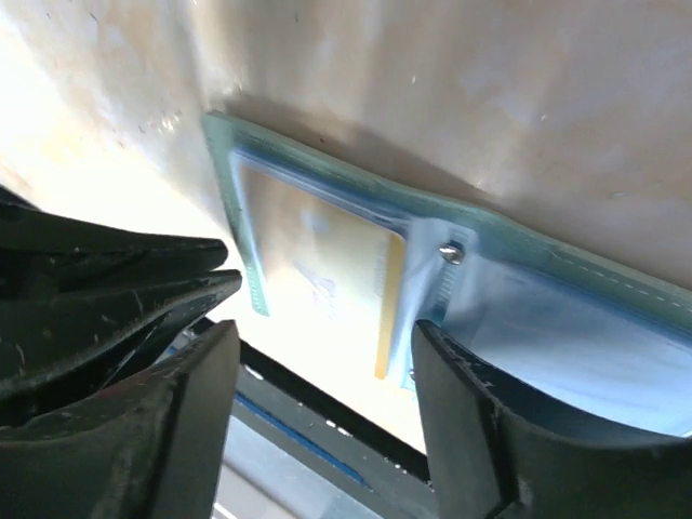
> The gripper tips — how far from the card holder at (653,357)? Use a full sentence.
The card holder at (653,357) sits 87mm from the gripper's fingertips.
